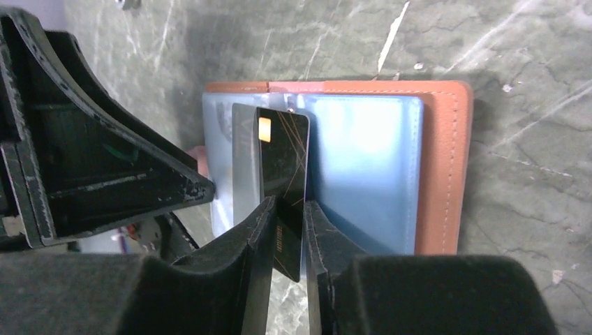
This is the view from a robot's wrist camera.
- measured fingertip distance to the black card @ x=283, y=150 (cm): 3
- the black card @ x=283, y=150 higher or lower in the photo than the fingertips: higher
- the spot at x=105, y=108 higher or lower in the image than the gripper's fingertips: higher
